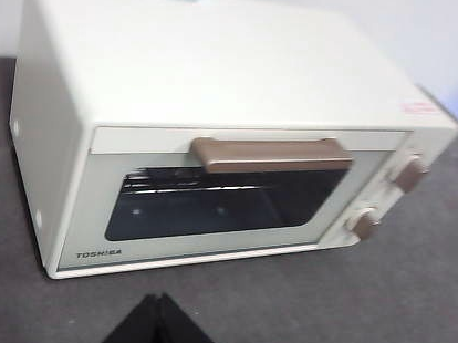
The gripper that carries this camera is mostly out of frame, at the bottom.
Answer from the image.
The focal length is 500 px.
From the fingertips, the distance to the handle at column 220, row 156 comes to 0.236m.
